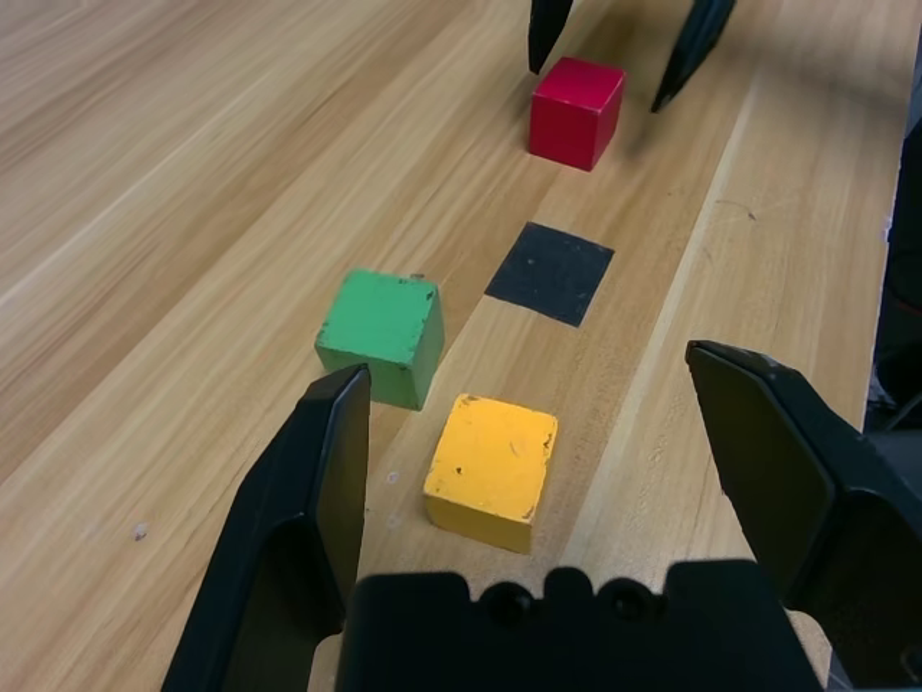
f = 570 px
- how wide would u say the yellow block seen at x=484, y=479 is
Measure in millimeters. No need to be exact. Number only.
= 37
- Estimate the true distance between the red block seen at x=578, y=100 and the yellow block seen at x=484, y=479. Measure in millimeters. No need to be exact. Number only.
= 216
